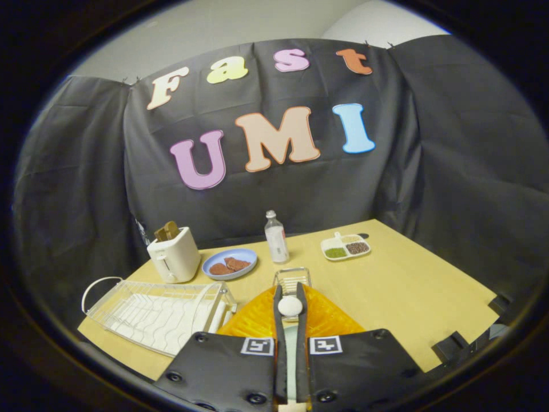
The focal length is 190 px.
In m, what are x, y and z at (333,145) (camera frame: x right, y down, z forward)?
(0.272, -0.336, 0.818)

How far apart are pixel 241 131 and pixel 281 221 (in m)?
0.533

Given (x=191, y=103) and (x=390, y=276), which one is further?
(x=191, y=103)

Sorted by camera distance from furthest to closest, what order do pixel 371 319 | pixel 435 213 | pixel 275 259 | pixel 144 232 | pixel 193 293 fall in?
pixel 144 232
pixel 435 213
pixel 275 259
pixel 193 293
pixel 371 319

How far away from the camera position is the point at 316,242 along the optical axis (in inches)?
27.74

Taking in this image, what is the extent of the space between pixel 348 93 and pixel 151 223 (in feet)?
4.445

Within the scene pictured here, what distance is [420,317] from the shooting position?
224mm

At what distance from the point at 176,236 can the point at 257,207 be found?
41.2 centimetres

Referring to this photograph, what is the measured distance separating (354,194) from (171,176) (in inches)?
36.79

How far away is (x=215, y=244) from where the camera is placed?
949mm

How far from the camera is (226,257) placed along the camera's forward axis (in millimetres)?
677

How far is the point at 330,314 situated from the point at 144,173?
1130 millimetres

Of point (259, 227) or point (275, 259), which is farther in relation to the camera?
point (259, 227)

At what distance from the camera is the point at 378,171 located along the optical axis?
0.803 meters

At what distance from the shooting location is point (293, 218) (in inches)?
35.61

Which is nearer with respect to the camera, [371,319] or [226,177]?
[371,319]

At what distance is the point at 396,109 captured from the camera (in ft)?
2.342

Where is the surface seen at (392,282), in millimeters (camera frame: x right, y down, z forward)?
(296, 221, 368)

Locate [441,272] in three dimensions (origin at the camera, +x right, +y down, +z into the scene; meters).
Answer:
(0.438, 0.199, 0.313)

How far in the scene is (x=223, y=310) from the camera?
378 millimetres

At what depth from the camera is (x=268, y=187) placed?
34.43 inches

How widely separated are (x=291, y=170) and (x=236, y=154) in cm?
27.2

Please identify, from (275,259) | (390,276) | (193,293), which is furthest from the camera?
(275,259)
